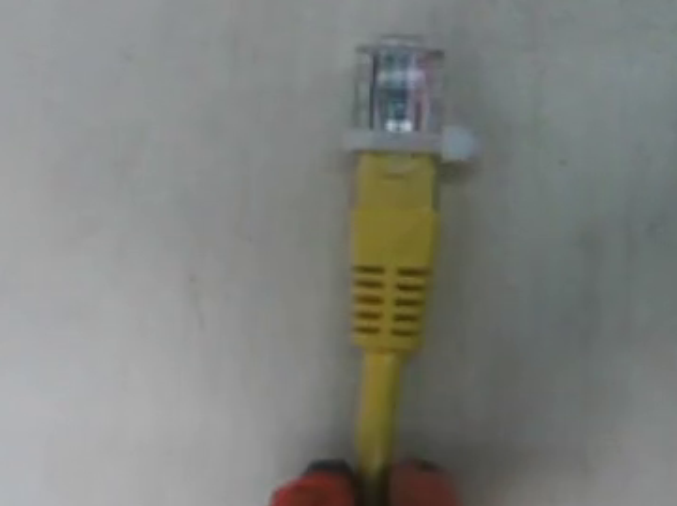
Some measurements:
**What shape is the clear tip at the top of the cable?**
Boxy and rectangular

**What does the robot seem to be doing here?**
It seems to be gripping or reaching for a yellow cable with a clear connector on its end.

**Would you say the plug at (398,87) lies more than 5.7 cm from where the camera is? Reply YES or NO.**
YES

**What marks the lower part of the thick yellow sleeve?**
Two columns of short dark slots

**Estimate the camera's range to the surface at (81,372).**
Its depth is about 13.0 cm.

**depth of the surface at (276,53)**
Its depth is about 12.8 cm.

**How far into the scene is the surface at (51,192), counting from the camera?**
Its depth is about 13.2 cm.

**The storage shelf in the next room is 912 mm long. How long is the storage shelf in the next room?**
The storage shelf in the next room is 912 mm long.

